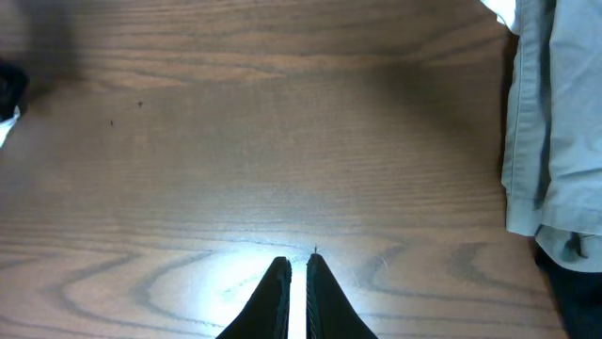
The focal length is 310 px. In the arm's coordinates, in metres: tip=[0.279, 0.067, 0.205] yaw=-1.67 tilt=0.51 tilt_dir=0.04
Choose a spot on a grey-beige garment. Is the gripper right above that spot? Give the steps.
Grey-beige garment: at (552, 156)
Where the gripper would land: (316, 219)
Error right in the picture ≈ 0.198 m
Error up in the picture ≈ 0.058 m
Picture right, in the arm's axes = (cos(yaw), sin(yaw)) = (cos(-1.67), sin(-1.67)) = (-0.099, -0.995)
Picture up, in the arm's axes = (-sin(yaw), cos(yaw)) = (0.995, -0.099)
Move = error right × picture right + error up × picture up = 0.198 × (-0.099, -0.995) + 0.058 × (0.995, -0.099) = (0.038, -0.203) m
Target = tip + move = (0.279, 0.067) + (0.038, -0.203) = (0.317, -0.136) m
Distance to move = √(0.038² + (-0.203)²) = 0.207 m
Lined up (within 0.02 m)? 0.207 ≥ 0.02, so no
